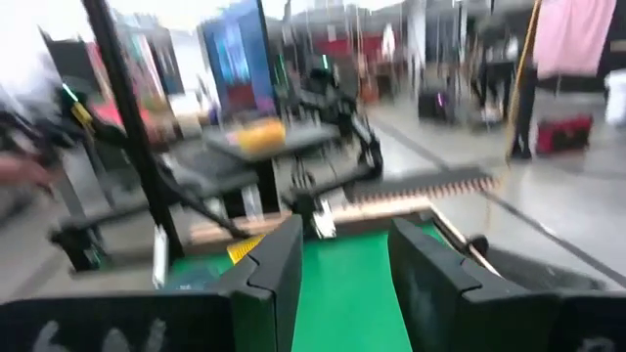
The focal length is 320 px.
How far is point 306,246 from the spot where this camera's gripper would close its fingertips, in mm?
792

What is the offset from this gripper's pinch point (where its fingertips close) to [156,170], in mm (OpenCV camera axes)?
(-390, -34, 639)

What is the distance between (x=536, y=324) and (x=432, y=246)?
0.039 m

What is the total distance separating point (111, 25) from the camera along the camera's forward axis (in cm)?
62.1

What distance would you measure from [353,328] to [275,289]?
60.9 centimetres

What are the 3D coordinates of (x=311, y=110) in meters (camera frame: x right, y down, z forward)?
(-0.009, -0.155, 0.740)

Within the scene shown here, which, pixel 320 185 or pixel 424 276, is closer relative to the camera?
pixel 424 276

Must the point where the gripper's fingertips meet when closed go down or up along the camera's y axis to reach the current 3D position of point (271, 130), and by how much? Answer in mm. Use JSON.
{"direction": "up", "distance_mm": 191}

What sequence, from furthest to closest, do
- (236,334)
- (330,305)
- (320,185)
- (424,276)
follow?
1. (320,185)
2. (330,305)
3. (424,276)
4. (236,334)

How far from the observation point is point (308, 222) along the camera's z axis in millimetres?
929

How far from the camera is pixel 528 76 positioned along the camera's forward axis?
3248mm

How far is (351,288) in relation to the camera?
709mm

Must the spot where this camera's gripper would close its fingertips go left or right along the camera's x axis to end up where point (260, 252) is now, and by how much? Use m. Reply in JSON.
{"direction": "left", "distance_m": 0.024}

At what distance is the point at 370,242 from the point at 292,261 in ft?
2.703

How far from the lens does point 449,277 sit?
0.209 feet

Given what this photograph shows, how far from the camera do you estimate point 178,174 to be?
106.9 cm

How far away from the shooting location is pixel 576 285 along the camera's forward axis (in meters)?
0.952

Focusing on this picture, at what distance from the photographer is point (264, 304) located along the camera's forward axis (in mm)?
59

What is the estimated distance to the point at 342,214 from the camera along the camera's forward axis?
1.028 metres

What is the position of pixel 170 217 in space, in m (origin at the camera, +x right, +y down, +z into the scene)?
(-0.377, 0.105, 0.819)

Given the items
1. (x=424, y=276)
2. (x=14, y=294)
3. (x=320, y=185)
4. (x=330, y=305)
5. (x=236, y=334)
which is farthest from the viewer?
(x=14, y=294)

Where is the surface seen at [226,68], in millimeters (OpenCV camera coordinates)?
(-443, -538, 1565)

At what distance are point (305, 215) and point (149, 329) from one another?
886mm

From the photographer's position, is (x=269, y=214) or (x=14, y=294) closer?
(x=269, y=214)

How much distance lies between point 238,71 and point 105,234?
0.948 m

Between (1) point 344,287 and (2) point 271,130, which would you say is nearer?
(1) point 344,287

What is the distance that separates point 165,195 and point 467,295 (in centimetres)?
83.5
